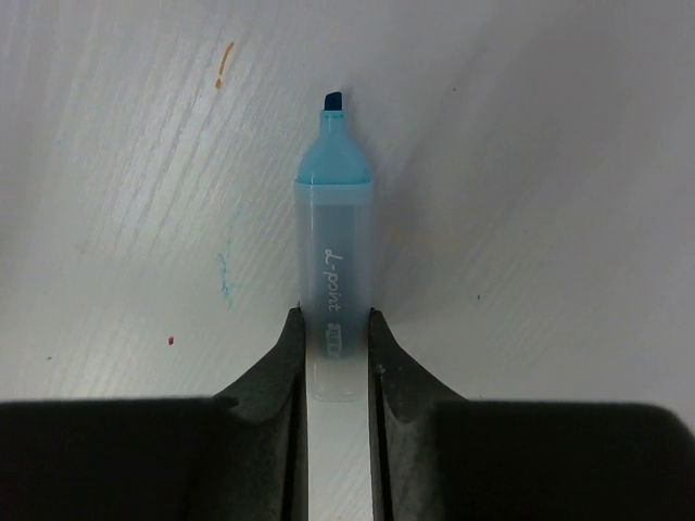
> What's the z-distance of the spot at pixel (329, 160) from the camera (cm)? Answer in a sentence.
Measured from the camera, the spot at pixel (329, 160) is 12.0 centimetres away.
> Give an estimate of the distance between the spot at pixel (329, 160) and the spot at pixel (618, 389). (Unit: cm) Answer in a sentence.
A string stretched from the spot at pixel (329, 160) to the spot at pixel (618, 389) would measure 14.2 centimetres.
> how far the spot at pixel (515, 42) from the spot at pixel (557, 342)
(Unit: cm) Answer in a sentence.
The straight-line distance between the spot at pixel (515, 42) and the spot at pixel (557, 342) is 10.3 centimetres.
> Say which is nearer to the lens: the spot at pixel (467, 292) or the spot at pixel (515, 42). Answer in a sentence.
For the spot at pixel (467, 292) versus the spot at pixel (515, 42), closer to the camera is the spot at pixel (515, 42).
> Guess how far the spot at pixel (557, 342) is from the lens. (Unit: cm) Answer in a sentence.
The camera sees the spot at pixel (557, 342) at a depth of 15.5 centimetres.
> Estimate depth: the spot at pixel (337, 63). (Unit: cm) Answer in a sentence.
From the viewpoint of this photo, the spot at pixel (337, 63) is 12.1 centimetres away.
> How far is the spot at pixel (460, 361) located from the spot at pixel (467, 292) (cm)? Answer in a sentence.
A string stretched from the spot at pixel (460, 361) to the spot at pixel (467, 292) would measure 2.9 centimetres.
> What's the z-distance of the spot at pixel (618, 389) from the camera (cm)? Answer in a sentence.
The spot at pixel (618, 389) lies at roughly 16.3 centimetres from the camera.
